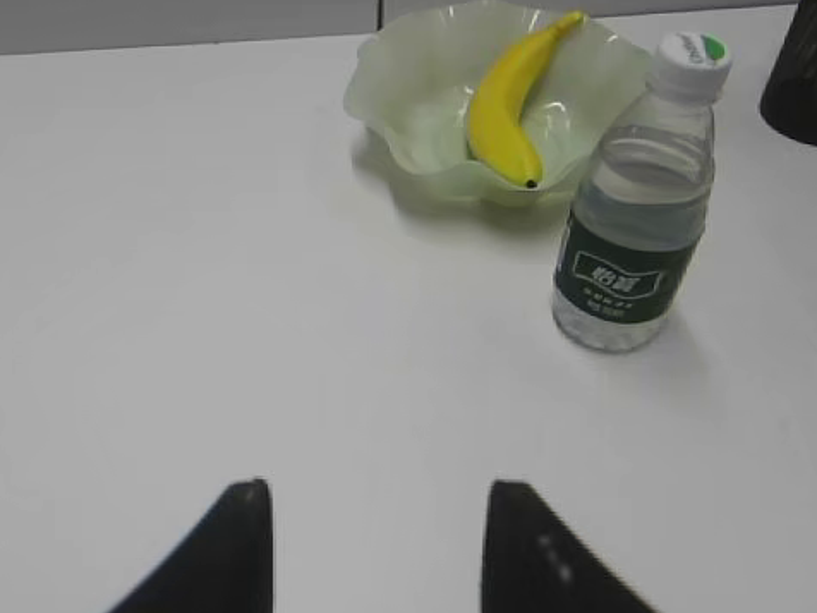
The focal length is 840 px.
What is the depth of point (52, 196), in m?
0.556
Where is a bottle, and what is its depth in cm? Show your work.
Pixel: (634, 230)
Opposite edges: (583, 345), (713, 38)
Apparent size = √((713 - 583)² + (345 - 38)²) = 333 px
True size ≈ 17.0 cm
Distance = focal length × true size / apparent size = 840 × 17.0 / 333 = 42.9 cm
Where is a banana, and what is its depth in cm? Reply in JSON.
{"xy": [500, 141], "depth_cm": 52.2}
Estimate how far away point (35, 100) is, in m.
0.632
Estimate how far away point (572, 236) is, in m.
0.431
